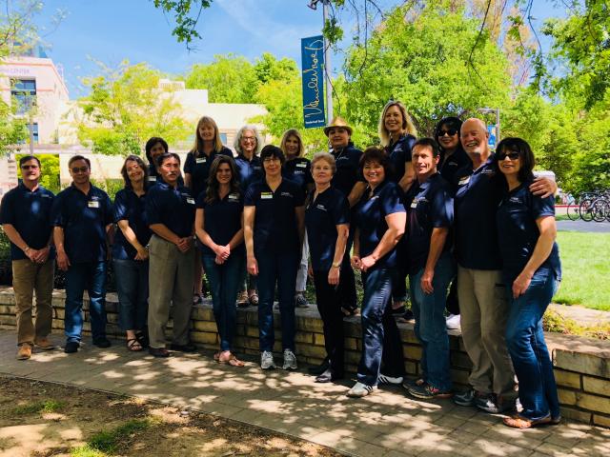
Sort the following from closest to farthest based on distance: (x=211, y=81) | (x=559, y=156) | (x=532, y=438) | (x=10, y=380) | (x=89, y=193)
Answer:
(x=532, y=438), (x=10, y=380), (x=89, y=193), (x=559, y=156), (x=211, y=81)

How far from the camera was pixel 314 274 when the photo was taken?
4867mm

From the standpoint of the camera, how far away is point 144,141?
1320 inches

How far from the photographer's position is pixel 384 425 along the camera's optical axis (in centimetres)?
386

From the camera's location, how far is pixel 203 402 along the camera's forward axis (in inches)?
173

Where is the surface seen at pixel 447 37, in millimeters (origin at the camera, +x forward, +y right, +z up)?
(23219, 6109, 8193)

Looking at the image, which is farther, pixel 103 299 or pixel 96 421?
pixel 103 299

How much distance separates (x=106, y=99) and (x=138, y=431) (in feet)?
99.1

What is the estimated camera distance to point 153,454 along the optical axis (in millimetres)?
3504

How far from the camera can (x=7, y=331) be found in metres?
7.09

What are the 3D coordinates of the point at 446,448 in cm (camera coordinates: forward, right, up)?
(345, 90, -141)

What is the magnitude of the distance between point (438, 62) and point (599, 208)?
8974 millimetres

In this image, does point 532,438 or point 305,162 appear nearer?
point 532,438

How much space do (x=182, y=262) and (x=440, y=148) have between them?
9.51 feet

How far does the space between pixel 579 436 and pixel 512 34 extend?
3.46 m

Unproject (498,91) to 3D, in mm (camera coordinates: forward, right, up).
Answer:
(23453, 8399, 5923)

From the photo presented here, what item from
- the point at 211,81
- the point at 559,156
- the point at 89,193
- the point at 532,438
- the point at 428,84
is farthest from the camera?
the point at 211,81

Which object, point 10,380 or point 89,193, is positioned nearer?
point 10,380

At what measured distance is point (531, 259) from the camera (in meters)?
3.61

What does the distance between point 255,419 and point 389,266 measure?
1602mm

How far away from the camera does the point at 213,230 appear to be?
5434 millimetres

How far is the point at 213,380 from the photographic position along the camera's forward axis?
4.94 m

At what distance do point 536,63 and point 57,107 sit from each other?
54544 mm
